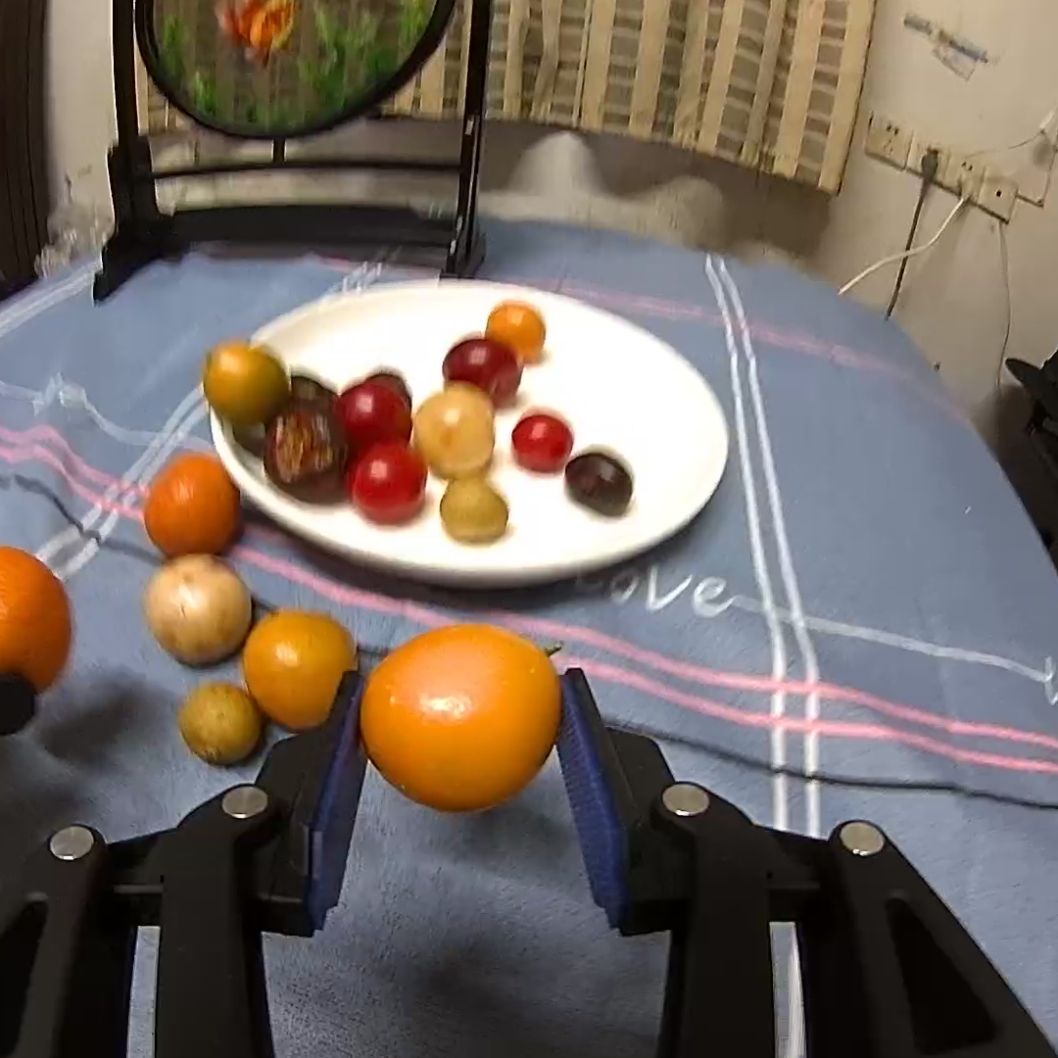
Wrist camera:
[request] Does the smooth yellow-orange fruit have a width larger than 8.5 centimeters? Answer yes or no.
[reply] No.
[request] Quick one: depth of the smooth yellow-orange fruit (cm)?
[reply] 9.8 centimeters.
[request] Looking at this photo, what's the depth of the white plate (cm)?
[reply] 22.5 centimeters.
